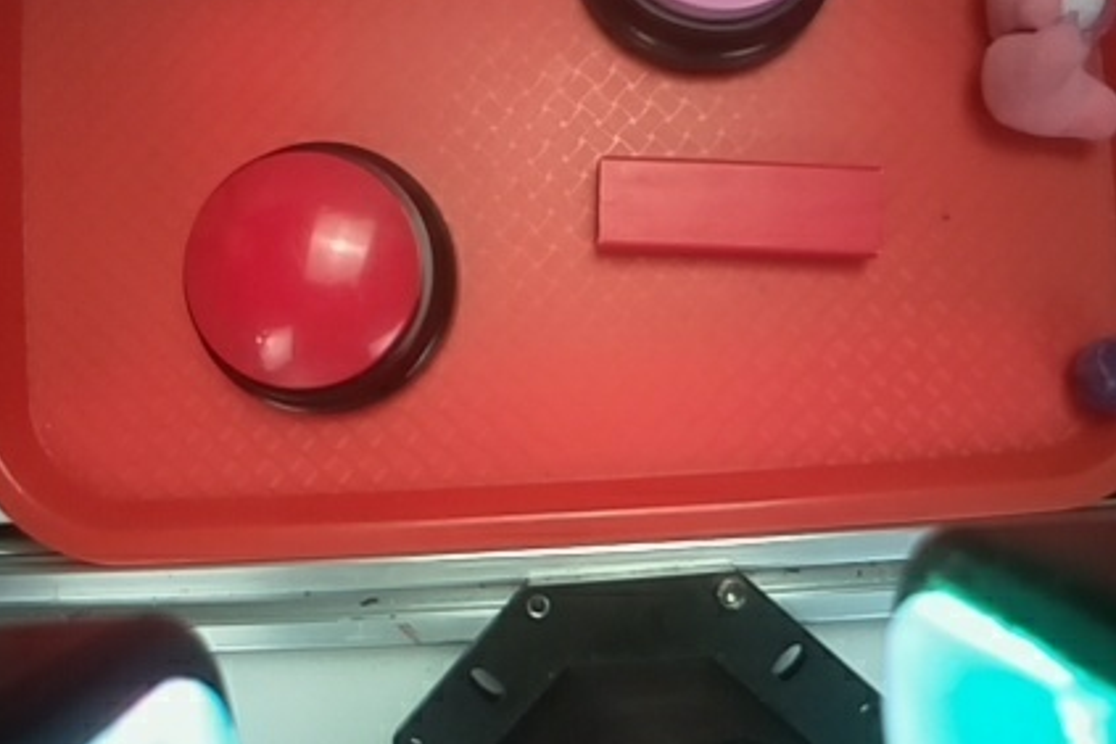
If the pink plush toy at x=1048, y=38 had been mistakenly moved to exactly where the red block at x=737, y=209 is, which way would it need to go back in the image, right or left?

right

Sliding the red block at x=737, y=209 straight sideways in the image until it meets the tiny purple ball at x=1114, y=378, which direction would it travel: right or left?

right

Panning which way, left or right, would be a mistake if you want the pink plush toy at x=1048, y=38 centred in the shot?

left

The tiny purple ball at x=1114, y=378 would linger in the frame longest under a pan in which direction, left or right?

right

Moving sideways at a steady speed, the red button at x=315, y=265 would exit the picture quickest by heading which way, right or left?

left

